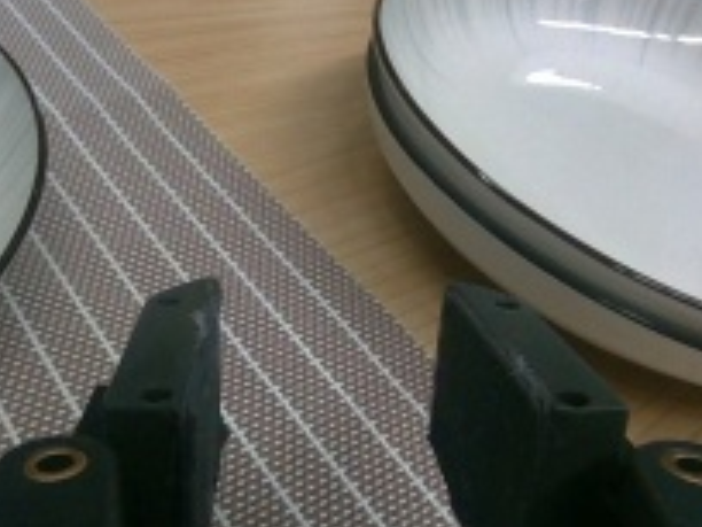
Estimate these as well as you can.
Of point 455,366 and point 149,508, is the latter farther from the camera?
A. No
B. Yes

A

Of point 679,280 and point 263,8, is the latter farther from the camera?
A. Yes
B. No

A

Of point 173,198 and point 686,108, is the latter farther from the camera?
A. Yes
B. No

A

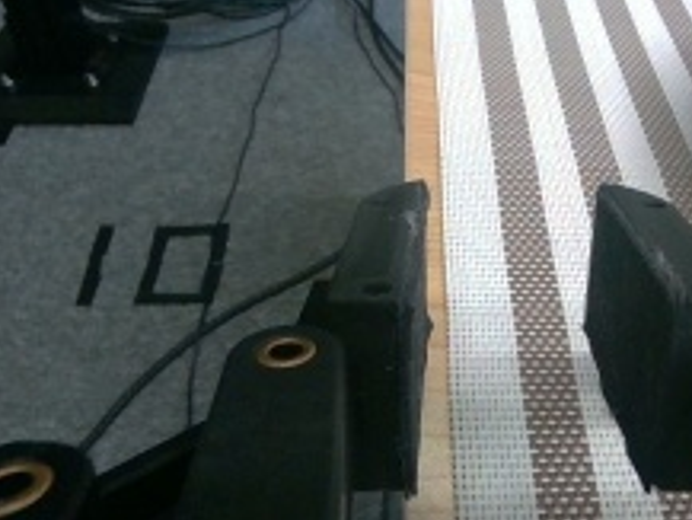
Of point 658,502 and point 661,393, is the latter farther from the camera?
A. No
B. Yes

A

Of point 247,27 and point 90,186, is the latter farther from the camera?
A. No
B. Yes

A

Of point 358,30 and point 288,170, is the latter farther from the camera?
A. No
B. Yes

A

